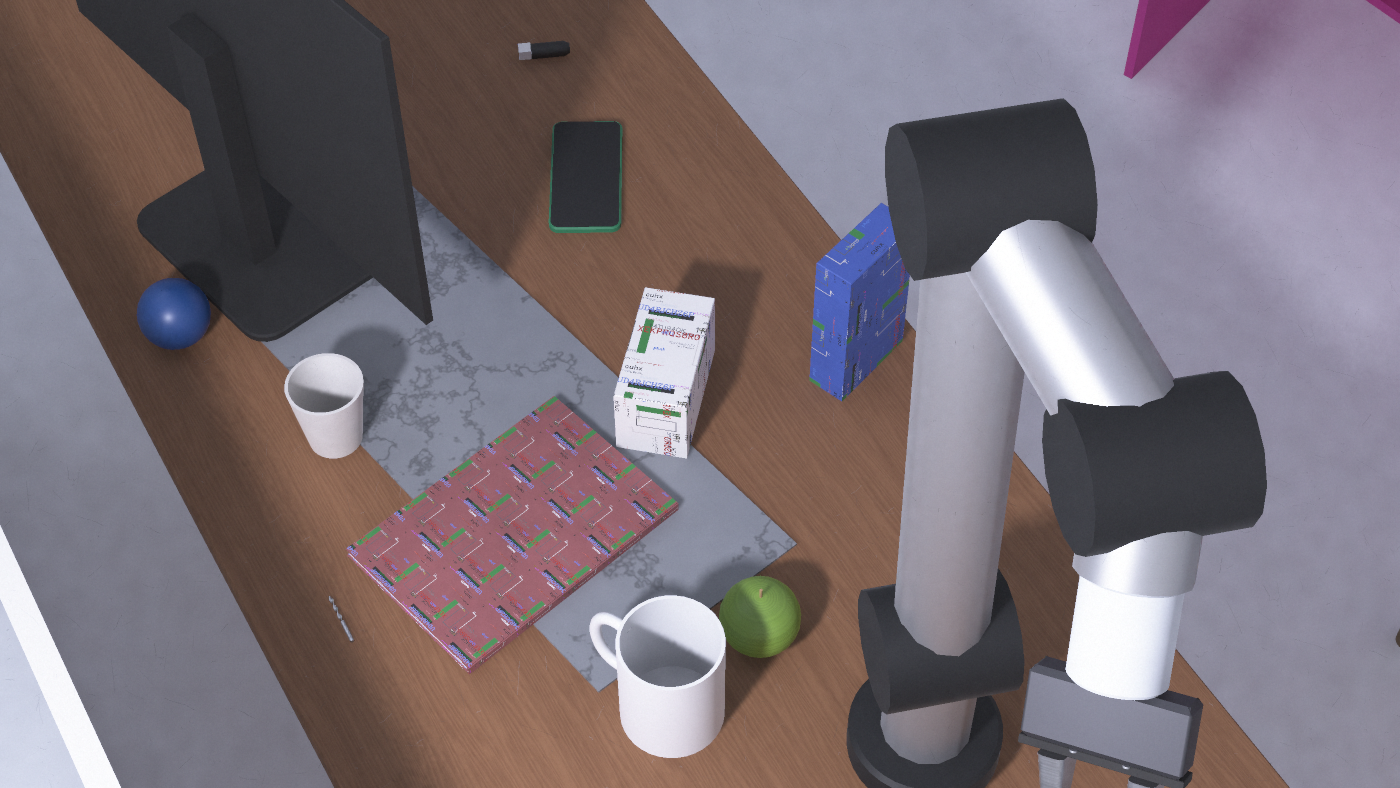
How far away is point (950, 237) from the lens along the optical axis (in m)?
1.273

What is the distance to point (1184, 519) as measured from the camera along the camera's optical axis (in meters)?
1.263

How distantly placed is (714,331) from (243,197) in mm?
451

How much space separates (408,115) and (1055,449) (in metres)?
1.101

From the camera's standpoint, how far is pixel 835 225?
9.940 feet

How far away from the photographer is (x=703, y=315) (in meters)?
1.966

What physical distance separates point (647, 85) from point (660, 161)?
0.354ft

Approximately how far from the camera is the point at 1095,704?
132.8 centimetres

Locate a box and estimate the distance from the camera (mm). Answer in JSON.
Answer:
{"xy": [858, 305], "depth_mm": 1913}

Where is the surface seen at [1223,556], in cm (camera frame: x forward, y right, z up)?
(269.7, 64.3, -20.0)

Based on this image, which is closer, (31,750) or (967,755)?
(967,755)

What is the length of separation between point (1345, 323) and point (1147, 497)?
1.784 metres

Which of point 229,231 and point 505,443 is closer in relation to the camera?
point 505,443

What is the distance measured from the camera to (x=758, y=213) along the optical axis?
214.8 cm

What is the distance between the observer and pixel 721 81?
320.1cm

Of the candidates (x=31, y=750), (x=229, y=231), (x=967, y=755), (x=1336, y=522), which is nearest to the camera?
(x=967, y=755)

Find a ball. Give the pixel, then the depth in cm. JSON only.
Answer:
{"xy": [173, 313], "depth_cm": 199.7}

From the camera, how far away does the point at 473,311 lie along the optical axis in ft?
6.791

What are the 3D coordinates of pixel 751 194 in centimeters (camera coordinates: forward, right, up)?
(216.3, 5.1, 19.7)
